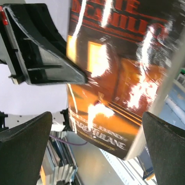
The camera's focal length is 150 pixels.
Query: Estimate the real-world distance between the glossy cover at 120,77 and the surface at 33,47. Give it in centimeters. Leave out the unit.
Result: 12
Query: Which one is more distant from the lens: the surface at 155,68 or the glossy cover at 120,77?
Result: glossy cover at 120,77
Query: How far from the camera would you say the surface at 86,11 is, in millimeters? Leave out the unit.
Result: 150
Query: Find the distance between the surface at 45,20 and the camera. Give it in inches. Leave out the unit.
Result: 8
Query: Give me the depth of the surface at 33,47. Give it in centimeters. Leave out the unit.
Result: 20
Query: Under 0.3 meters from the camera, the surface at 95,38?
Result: yes
